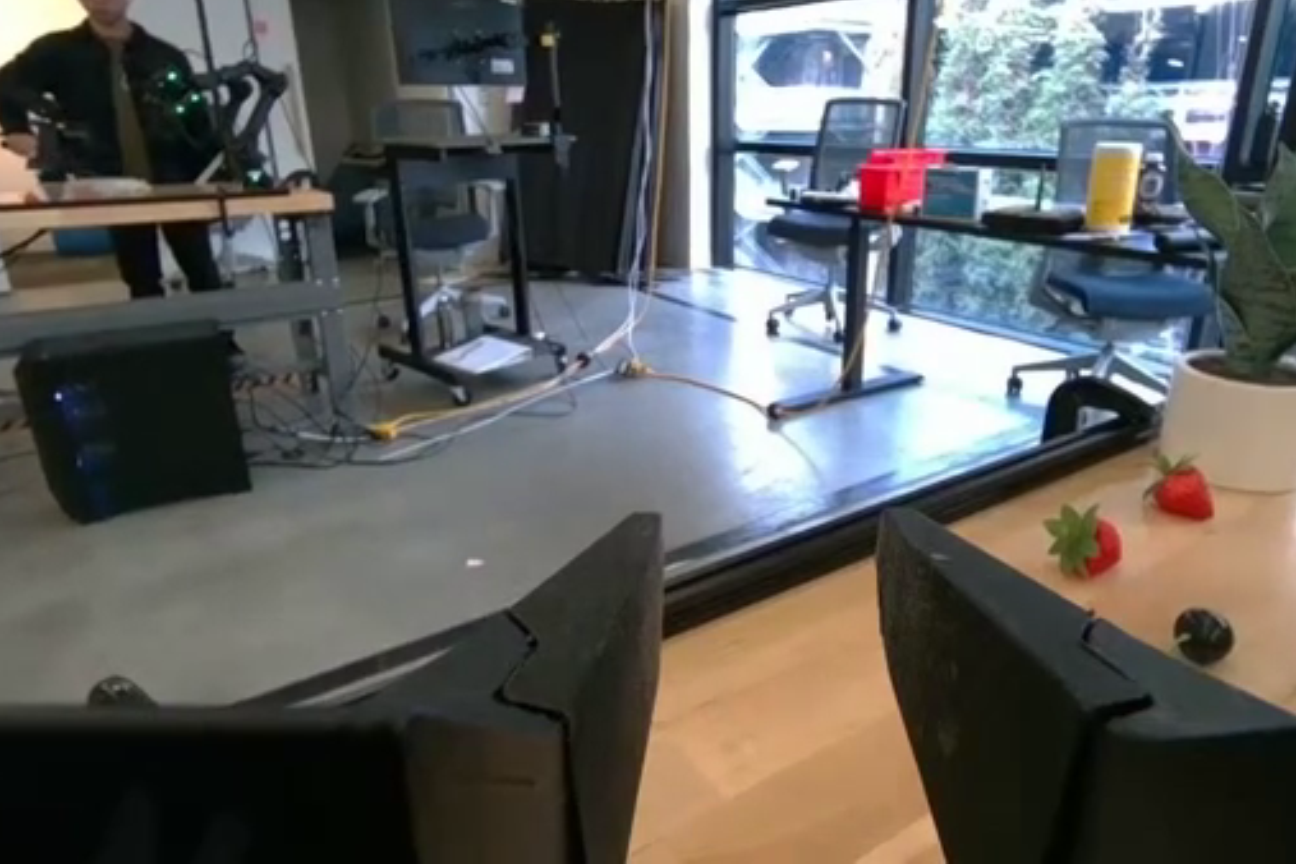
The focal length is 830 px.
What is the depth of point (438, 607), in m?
1.891
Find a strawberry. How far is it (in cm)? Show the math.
Position in the image: (1087, 545)
Opposite edges: (1054, 541), (1120, 541)
Size in the image = 1120 − 1054 = 66 px
Physical size ≈ 3.6 cm
Depth = focal length × physical size / size in the image = 830 × 3.6 / 66 = 45.3 cm
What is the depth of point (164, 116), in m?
2.610
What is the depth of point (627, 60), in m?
4.353
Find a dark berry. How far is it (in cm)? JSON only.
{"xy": [1207, 637], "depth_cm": 38.6}
